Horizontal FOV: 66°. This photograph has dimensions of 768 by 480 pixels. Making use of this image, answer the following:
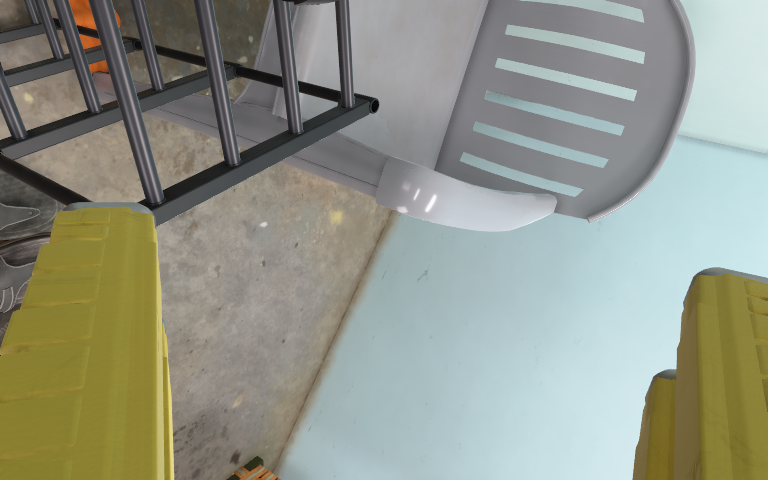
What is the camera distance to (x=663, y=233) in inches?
60.79

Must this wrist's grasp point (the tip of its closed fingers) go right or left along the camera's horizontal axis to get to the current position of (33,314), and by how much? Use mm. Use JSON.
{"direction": "left", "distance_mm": 63}

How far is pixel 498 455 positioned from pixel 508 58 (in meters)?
1.03

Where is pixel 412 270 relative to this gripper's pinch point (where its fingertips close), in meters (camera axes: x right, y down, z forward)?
(0.081, 0.078, 1.685)

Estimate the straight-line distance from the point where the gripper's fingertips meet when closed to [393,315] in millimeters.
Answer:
1684

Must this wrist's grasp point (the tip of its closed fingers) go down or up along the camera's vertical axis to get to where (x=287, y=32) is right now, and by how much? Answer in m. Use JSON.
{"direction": "up", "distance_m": 0.181}

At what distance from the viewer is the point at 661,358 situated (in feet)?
4.81

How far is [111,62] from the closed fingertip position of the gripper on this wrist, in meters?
0.30

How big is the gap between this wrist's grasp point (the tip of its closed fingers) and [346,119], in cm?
42.9

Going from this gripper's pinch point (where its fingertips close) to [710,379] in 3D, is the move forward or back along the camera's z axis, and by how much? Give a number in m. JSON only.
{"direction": "back", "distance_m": 0.048}

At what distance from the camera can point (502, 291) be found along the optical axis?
1688mm

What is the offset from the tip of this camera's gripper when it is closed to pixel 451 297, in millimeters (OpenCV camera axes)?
(194, 154, 1604)

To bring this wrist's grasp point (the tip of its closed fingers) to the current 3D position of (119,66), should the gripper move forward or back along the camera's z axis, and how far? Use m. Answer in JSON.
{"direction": "forward", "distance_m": 0.214}

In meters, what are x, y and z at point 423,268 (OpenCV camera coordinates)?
(0.122, 0.088, 1.816)

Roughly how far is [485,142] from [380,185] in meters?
0.46

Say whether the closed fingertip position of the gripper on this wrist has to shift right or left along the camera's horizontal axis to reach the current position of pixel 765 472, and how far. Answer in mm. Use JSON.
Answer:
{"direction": "right", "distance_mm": 44}

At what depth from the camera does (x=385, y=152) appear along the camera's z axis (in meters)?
1.02

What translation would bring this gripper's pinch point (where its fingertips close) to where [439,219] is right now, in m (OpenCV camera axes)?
(0.063, -0.043, 0.600)

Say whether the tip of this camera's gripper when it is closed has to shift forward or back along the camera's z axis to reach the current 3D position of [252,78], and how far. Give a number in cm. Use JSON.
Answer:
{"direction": "forward", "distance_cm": 51.6}

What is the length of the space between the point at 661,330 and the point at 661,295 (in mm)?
90
